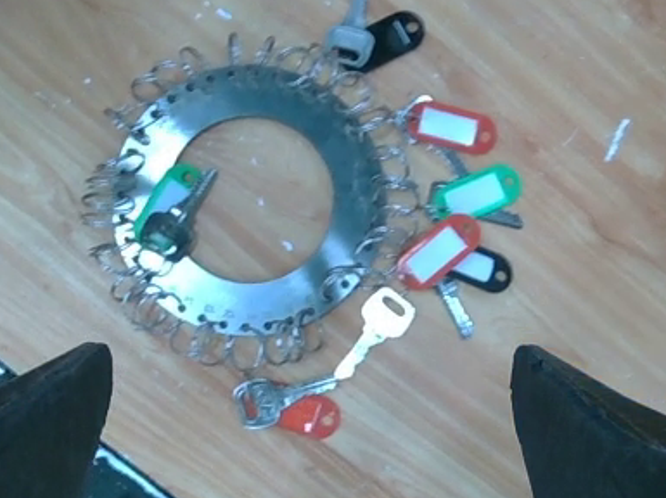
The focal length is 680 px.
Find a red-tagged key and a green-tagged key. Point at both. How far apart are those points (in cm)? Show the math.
Red-tagged key: at (452, 239), depth ≈ 34.5 cm
Green-tagged key: at (493, 187), depth ≈ 35.4 cm
Offset across the image ≈ 3.7 cm
Depth offset = 35.4 − 34.5 = 0.9 cm
Total distance = √(offset across the image² + depth offset²) = √(3.7² + 0.9²) = 3.8 cm
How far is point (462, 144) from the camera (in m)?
0.354
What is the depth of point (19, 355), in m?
0.341
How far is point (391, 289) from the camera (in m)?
0.353
